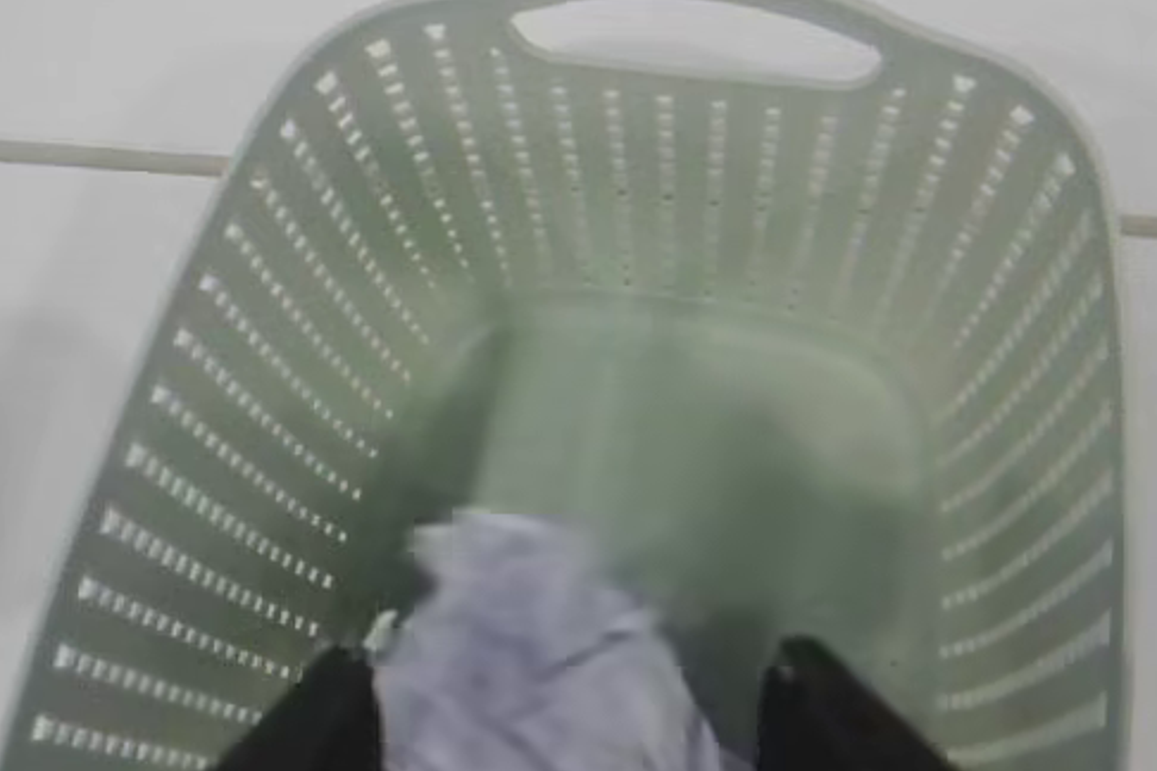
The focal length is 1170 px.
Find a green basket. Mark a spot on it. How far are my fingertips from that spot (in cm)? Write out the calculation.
Where the fingertips would meet: at (559, 676), depth ≈ 12.1 cm
Green basket: at (782, 334), depth ≈ 27.5 cm
Forward = object depth - fingertip depth = 27.5 - 12.1 = 15.4 cm
Right of the fingertips ≈ 5.1 cm
Down from the fingertips ≈ -4.8 cm
Total distance = sqrt(forward^2 + right^2 + down^2) = sqrt(15.4^2 + 5.1^2 + (-4.8)^2) = 16.9 cm
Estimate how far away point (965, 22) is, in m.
0.309
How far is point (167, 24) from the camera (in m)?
0.345
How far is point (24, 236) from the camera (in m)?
0.323
